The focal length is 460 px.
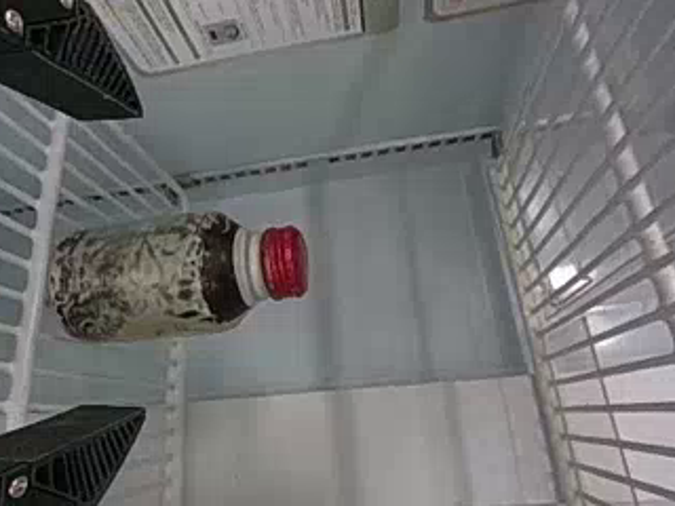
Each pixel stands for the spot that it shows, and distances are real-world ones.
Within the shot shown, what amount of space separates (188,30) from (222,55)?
2.6 cm

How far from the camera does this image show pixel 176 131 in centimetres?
33.9

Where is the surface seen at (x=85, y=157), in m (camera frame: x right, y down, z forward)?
(-0.161, -0.061, 0.281)

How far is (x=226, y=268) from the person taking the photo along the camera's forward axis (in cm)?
21.9

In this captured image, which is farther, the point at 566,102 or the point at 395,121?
the point at 395,121

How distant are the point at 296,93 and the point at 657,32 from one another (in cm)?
20.7

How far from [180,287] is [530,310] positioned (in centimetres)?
24.9

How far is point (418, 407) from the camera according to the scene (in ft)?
1.121

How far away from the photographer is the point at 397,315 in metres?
0.374

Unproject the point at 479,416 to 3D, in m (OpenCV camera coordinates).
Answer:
(0.101, 0.117, 0.334)

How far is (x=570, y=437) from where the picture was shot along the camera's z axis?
296mm

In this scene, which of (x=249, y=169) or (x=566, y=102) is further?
(x=249, y=169)

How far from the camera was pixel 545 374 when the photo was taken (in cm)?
32.4

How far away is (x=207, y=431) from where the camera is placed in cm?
35.4

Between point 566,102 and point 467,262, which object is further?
point 467,262

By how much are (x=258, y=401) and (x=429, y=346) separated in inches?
5.55

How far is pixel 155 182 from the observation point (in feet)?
1.217
